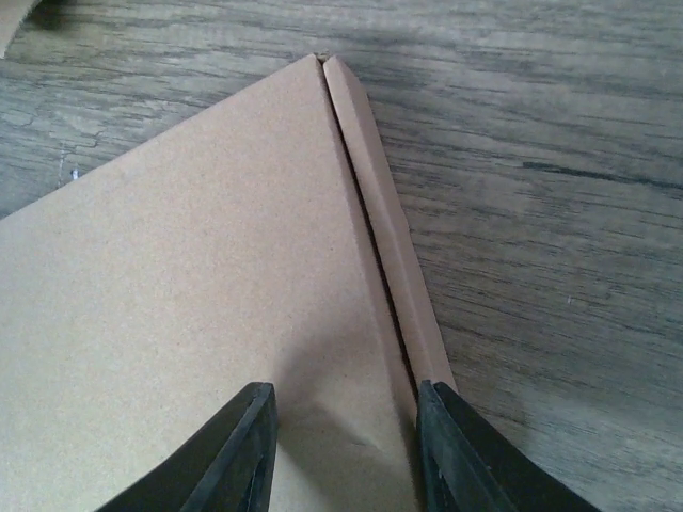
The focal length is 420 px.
Depth of the paper box at (192, 288) from the viewer (meters)? Return JSON. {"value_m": 0.12}
